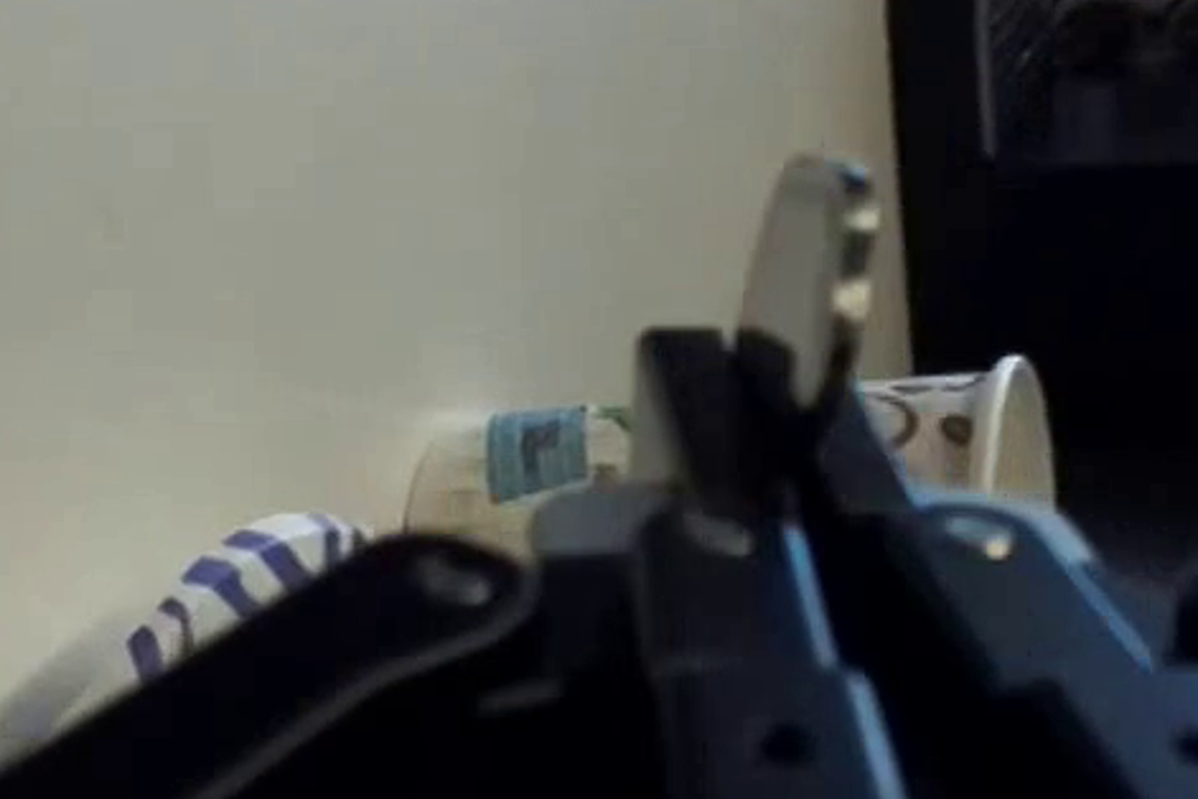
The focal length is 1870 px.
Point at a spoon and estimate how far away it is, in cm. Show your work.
Location: (817, 278)
Edges: (780, 422), (839, 158)
Apparent span = sqrt((839 - 780)**2 + (422 - 158)**2) = 271 px
True span ~ 2.2 cm
Depth = focal length * true span / apparent span = 1870 * 2.2 / 271 = 15.2 cm
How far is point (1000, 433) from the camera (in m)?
0.33
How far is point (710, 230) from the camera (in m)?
0.56
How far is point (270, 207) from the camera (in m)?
0.33
